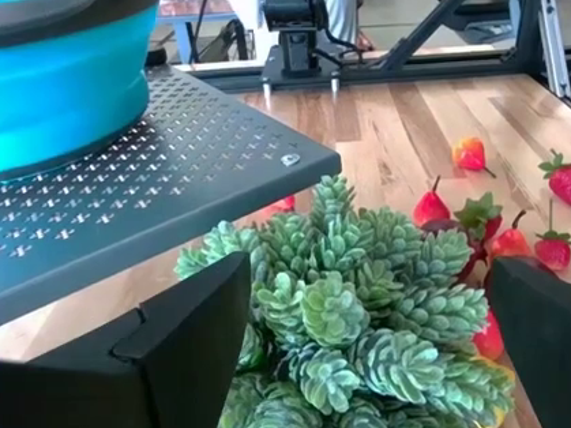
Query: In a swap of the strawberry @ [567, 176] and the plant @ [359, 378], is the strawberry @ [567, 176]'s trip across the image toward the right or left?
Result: left
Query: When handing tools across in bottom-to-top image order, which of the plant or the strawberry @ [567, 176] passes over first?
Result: the plant
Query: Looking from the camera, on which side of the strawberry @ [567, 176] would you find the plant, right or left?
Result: left
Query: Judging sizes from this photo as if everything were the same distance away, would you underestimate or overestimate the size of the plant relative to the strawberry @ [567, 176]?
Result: overestimate
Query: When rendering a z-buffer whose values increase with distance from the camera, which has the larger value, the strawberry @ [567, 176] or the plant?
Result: the strawberry
